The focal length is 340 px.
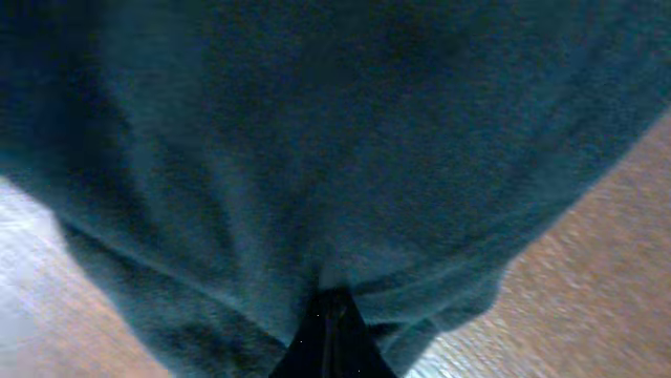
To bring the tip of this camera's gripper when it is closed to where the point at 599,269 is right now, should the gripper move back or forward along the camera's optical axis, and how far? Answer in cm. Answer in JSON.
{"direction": "forward", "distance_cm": 2.2}

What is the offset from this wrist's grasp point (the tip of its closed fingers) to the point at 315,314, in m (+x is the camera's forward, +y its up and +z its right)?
(-0.018, 0.005, -0.004)

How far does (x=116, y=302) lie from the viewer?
103 mm

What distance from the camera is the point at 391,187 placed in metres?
0.106

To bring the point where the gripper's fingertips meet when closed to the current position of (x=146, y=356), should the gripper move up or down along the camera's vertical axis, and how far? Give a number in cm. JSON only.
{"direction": "down", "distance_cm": 1.9}

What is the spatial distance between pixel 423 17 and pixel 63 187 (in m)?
0.114

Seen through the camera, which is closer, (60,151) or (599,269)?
(60,151)

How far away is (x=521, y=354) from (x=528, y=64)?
0.097 metres

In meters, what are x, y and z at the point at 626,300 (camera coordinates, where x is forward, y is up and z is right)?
(0.120, -0.039, 0.103)

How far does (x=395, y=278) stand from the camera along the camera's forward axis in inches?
4.24

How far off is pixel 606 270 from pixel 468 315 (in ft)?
0.170

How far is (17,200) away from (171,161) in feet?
0.150

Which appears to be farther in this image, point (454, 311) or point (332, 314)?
point (454, 311)

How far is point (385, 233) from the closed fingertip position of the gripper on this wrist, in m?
0.028

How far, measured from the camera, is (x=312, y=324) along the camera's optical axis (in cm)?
7.3

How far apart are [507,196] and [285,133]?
0.072 metres

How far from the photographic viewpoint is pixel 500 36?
99 millimetres

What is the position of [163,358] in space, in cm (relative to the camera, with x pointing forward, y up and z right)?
(10.6, -5.3, -5.5)

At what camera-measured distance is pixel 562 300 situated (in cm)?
11.7

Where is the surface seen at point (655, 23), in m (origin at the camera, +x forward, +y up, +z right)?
(0.103, 0.050, 0.097)

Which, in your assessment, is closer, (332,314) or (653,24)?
(332,314)

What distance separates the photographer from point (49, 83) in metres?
0.093

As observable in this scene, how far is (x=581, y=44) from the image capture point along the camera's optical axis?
0.336 ft

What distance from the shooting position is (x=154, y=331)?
105mm

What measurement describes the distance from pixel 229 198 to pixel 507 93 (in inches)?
3.56
